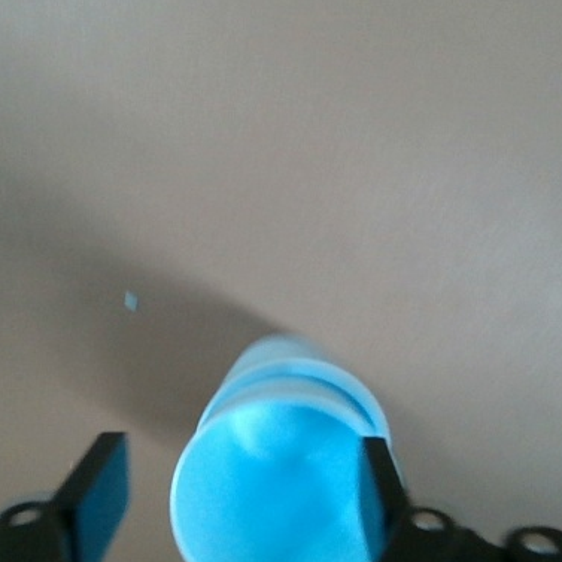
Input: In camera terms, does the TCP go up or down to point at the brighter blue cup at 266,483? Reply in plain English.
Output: Move the hand down.
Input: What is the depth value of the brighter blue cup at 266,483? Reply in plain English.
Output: Roughly 25.6 cm from the viewpoint.
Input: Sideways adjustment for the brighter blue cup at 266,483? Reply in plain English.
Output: Best guess: 0.4 cm right.
